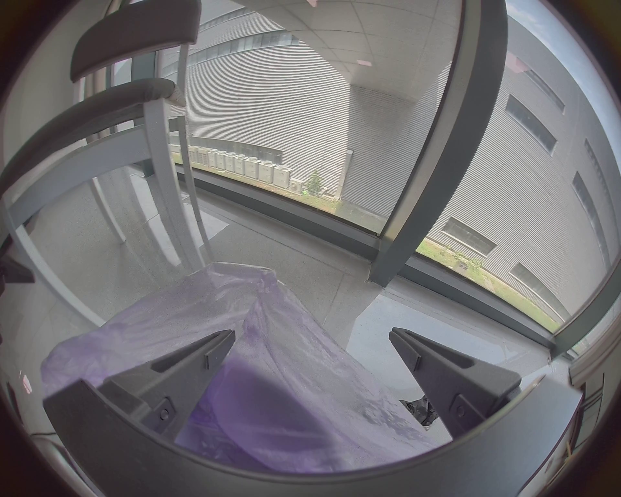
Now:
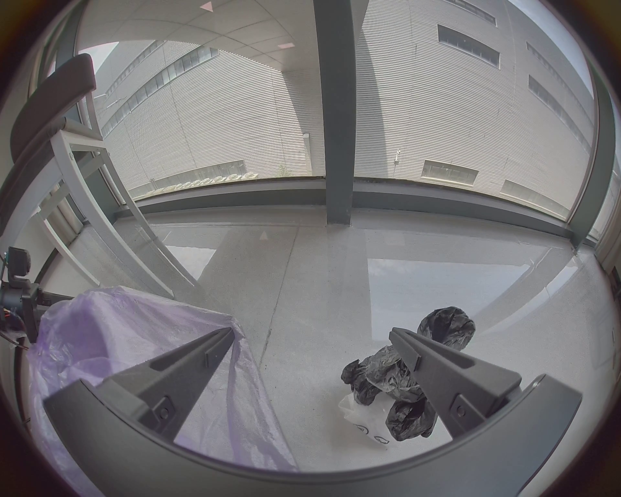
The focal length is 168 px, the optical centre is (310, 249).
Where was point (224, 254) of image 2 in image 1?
[274, 274]
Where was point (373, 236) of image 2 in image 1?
[400, 304]
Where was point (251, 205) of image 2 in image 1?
[304, 231]
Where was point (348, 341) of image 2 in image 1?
[363, 385]
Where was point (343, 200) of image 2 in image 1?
[390, 269]
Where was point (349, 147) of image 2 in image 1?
[418, 238]
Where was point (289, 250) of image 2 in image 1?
[334, 294]
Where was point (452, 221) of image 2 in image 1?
[460, 309]
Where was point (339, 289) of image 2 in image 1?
[365, 343]
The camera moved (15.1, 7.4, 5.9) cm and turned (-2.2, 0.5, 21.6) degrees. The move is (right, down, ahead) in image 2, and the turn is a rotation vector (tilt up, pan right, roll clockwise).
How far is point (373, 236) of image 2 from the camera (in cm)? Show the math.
Match in image 1: (400, 304)
Lens distortion: too large to triangulate
Depth by eye ≈ 41.3 cm
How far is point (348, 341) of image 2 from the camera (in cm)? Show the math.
Match in image 1: (363, 385)
Lens distortion: too large to triangulate
Depth by eye ≈ 25.0 cm
